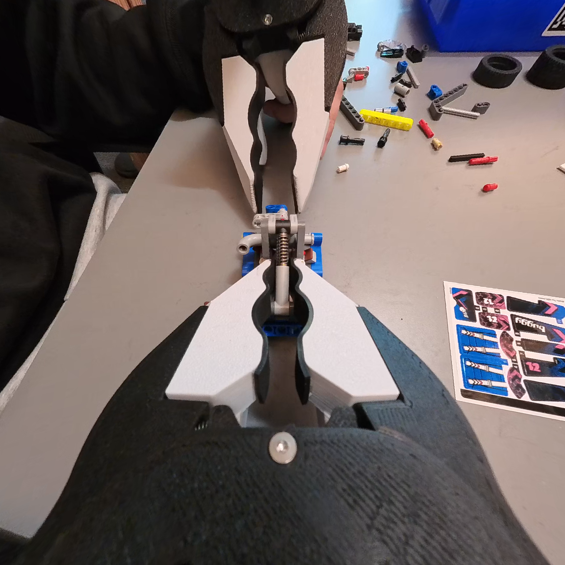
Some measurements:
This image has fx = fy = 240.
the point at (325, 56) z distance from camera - 14.7 cm
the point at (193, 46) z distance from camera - 22.1 cm
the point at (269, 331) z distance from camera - 15.0 cm
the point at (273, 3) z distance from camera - 14.4 cm
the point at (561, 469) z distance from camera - 12.6 cm
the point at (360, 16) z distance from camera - 35.8 cm
